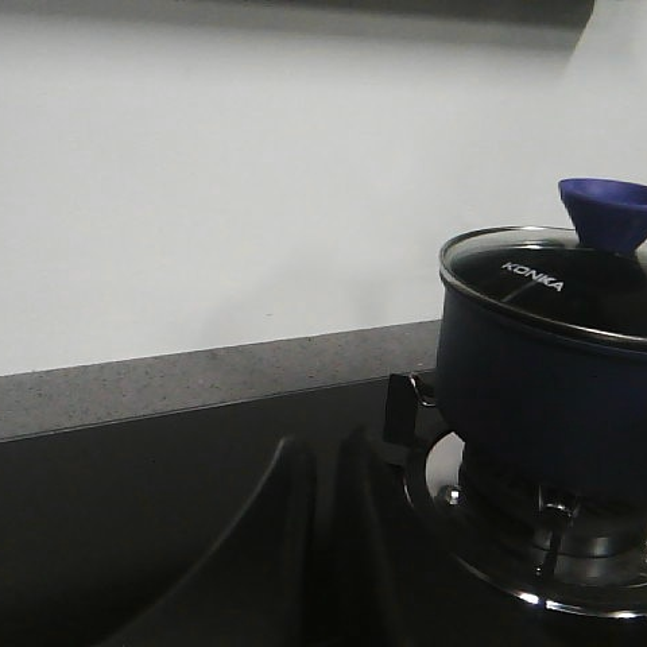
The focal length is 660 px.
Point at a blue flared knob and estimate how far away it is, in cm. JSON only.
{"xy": [618, 213], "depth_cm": 32.7}
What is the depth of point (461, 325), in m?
0.333
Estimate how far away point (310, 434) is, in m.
0.456
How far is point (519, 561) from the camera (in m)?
0.344
